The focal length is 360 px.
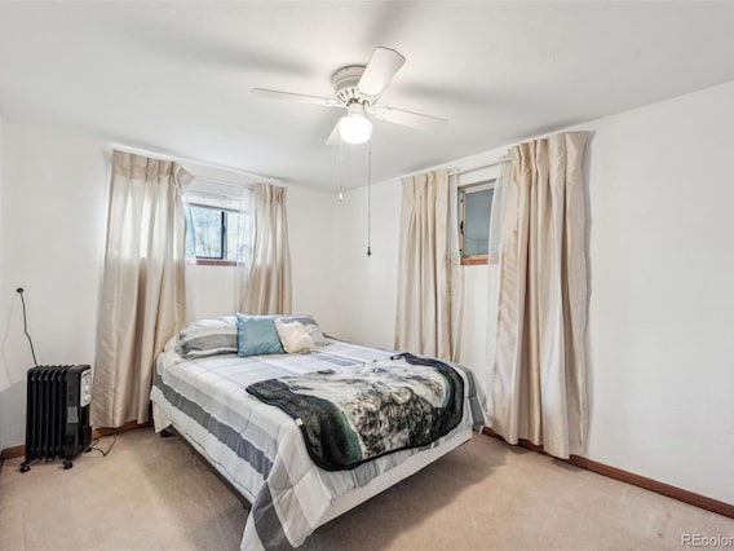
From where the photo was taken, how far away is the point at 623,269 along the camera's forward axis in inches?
98.4

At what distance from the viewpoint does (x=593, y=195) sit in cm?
264

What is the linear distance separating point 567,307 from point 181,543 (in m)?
2.74

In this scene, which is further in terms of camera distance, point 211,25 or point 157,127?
point 157,127

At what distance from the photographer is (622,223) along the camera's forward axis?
251 centimetres

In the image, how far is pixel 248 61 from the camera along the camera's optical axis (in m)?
1.84

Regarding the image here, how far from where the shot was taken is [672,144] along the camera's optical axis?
2.33 meters

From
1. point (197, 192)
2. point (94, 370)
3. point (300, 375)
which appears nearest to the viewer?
point (300, 375)

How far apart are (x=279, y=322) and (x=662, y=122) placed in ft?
10.2

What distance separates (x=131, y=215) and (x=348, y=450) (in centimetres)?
258

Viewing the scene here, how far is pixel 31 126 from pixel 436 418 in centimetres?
351

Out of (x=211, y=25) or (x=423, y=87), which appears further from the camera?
(x=423, y=87)

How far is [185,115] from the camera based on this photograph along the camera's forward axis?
243cm

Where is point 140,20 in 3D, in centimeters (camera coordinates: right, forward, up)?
(-99, 154, 111)

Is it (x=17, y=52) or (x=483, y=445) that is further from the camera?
(x=483, y=445)

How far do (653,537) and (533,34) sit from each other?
255 centimetres

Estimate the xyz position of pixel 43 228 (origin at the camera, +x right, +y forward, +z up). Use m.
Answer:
(-2.44, 2.63, 0.35)

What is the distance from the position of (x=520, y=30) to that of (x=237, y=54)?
4.40 ft

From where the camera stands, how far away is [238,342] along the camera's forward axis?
301cm

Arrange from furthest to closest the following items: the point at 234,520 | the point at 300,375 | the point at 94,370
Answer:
the point at 94,370
the point at 300,375
the point at 234,520

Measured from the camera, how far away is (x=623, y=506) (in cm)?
219

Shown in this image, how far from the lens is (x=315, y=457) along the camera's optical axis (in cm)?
161

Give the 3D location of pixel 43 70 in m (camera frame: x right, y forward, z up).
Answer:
(-1.74, 1.88, 1.10)
